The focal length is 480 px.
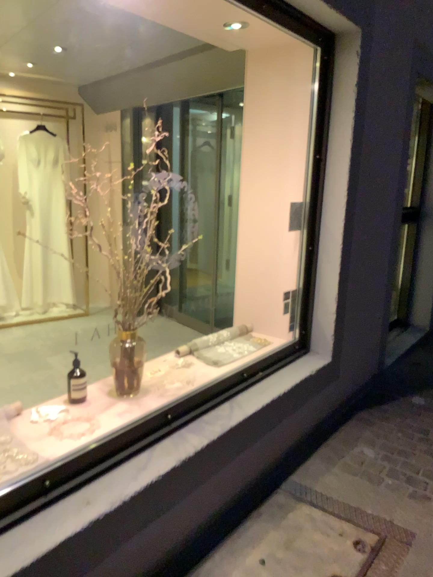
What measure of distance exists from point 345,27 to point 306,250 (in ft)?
3.68

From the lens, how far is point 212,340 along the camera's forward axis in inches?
104

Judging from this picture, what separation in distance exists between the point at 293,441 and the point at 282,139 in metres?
1.61

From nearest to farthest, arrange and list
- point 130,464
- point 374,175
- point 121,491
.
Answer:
point 121,491, point 130,464, point 374,175

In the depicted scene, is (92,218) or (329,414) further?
(329,414)

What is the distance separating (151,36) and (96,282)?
2.58 m

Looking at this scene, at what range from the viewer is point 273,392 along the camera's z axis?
2234 millimetres

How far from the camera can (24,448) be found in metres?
1.56

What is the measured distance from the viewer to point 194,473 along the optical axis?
5.85 feet

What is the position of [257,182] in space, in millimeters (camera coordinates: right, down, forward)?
(235, -565, 2742)

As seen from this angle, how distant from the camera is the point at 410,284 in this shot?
15.3ft

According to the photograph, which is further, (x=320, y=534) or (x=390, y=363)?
(x=390, y=363)

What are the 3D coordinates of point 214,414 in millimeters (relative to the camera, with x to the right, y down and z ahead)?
(-6, 542, 1976)

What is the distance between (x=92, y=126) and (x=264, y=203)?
8.38 feet

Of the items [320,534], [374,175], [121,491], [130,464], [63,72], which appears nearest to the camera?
[121,491]

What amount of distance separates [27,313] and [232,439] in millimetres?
3122

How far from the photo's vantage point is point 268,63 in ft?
8.59

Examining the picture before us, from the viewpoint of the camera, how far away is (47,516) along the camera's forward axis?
1.35 m

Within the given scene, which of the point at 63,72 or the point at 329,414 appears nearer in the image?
the point at 329,414

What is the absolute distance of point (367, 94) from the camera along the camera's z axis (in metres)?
2.59

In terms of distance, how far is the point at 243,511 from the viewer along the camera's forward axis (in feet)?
6.47

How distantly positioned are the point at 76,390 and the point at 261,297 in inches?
49.7

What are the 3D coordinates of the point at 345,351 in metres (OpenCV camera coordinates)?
(0.77, 0.41, 2.88)
